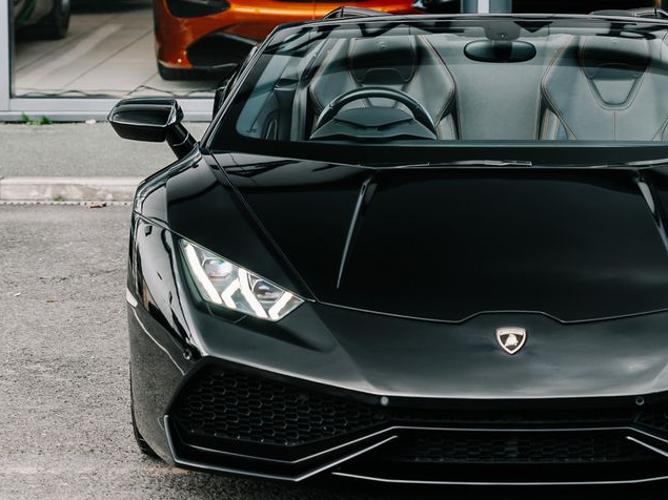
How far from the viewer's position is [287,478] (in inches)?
205

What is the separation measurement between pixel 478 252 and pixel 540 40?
4.69ft

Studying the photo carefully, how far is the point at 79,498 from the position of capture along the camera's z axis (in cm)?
560

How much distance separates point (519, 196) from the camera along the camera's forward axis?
5707mm

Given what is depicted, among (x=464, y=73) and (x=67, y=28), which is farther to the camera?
(x=67, y=28)

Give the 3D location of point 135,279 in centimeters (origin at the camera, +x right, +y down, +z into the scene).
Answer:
(-53, 8, 566)

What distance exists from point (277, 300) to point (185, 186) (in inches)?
31.0

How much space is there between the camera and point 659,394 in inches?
197

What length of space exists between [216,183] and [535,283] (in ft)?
3.53

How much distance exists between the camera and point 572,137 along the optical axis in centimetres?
617

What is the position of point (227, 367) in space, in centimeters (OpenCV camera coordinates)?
(-26, 29, 521)

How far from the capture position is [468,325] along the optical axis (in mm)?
5147

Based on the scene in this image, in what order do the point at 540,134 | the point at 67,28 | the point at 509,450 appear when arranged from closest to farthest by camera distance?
the point at 509,450 < the point at 540,134 < the point at 67,28

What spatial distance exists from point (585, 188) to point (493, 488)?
0.87m

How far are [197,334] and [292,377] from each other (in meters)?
0.31

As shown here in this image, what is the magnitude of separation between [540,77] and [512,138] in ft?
1.16

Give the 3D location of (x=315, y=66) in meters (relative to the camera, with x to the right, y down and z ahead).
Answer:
(-0.06, -0.57, 6.54)

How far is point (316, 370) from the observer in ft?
16.7

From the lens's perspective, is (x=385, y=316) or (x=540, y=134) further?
(x=540, y=134)

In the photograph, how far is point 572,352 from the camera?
506 centimetres

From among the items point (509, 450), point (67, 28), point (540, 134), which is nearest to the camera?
point (509, 450)

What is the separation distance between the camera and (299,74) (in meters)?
6.52

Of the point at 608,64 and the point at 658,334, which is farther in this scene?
the point at 608,64
